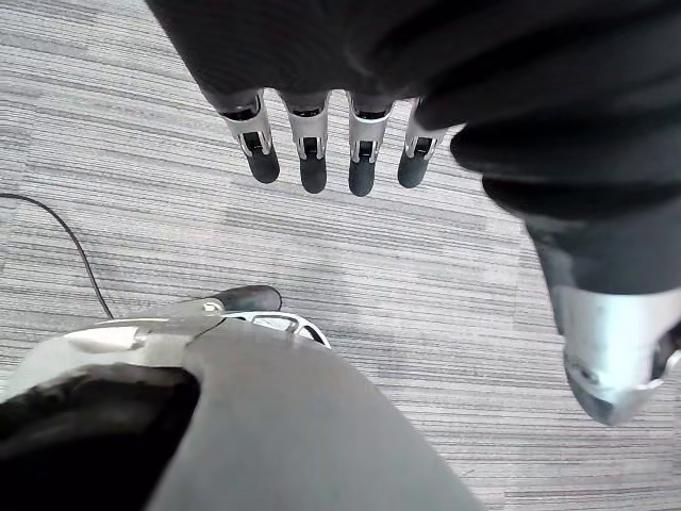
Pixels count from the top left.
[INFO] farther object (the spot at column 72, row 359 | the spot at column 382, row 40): spot at column 72, row 359
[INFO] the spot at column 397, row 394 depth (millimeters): 600
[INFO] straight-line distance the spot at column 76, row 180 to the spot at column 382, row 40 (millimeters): 626
